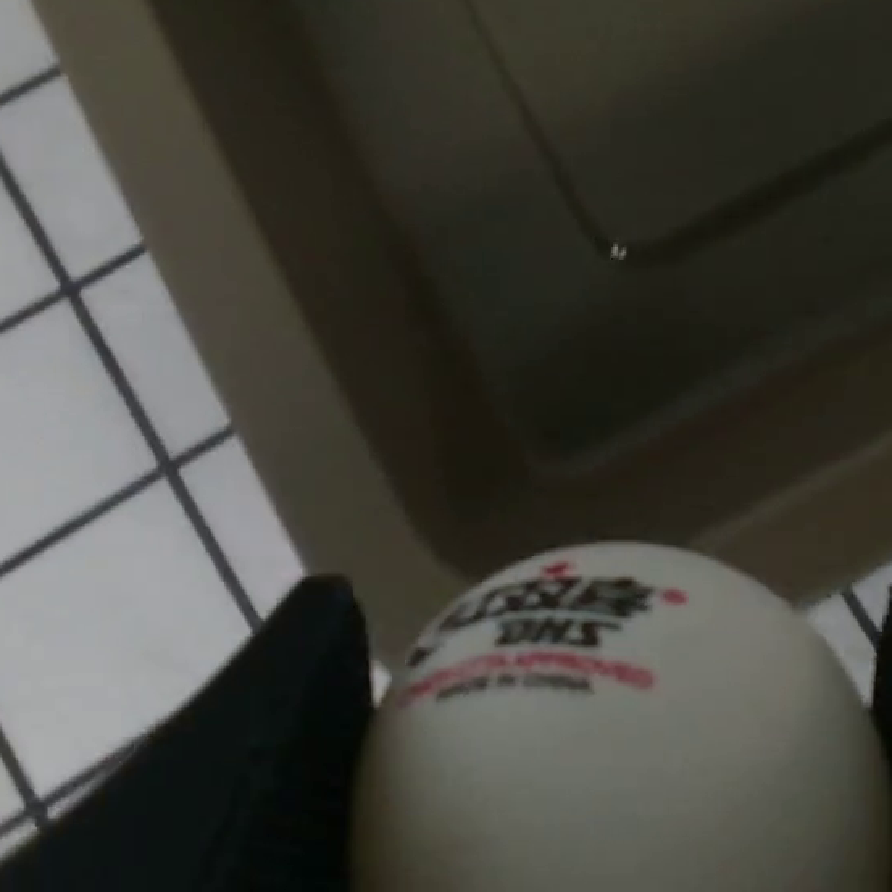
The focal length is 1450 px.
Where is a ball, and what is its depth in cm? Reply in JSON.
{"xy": [625, 741], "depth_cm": 9.6}
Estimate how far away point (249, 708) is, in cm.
9.2
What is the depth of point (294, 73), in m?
0.27
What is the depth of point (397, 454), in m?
0.20
